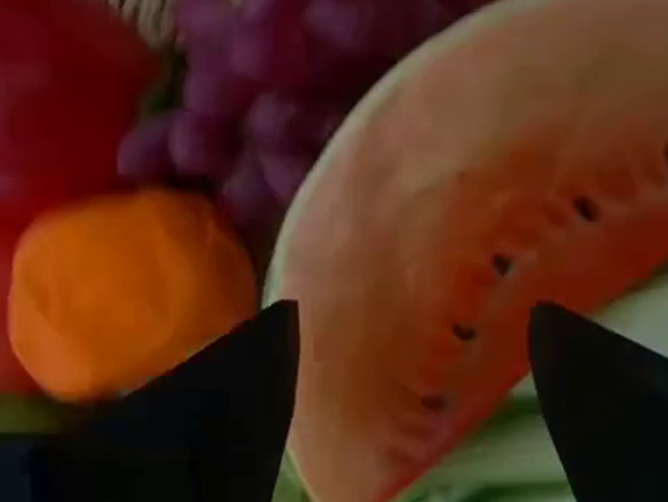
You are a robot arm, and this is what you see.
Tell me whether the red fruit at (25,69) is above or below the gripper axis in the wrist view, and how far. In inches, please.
1.8 in up.
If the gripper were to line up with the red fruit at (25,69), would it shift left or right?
Left.
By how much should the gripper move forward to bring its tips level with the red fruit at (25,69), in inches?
2.8 in.
